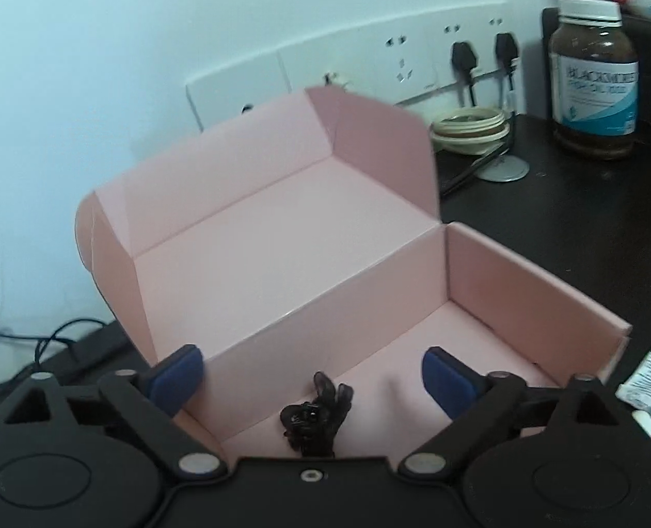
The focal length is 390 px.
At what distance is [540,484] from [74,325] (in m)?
0.38

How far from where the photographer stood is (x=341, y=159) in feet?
0.87

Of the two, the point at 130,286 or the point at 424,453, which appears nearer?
the point at 424,453

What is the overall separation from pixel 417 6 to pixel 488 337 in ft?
1.15

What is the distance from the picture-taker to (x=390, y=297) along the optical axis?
0.21 metres

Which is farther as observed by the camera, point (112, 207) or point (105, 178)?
point (105, 178)

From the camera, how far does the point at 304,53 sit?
31.4 centimetres

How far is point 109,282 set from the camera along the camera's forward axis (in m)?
0.17

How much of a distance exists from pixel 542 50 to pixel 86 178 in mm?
604

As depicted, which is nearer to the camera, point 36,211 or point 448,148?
point 36,211

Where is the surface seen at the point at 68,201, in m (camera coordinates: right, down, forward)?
(-0.222, -0.054, 0.278)

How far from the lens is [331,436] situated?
0.554 feet

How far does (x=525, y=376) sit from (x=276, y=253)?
0.15 meters

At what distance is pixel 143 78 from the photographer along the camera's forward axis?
0.27m

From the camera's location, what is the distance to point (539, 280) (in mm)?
157

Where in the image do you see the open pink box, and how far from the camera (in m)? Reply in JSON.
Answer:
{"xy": [533, 280], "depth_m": 0.161}

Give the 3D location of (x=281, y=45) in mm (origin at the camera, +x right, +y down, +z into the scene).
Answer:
(-38, -196, 306)

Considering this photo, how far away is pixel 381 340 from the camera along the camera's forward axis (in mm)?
217
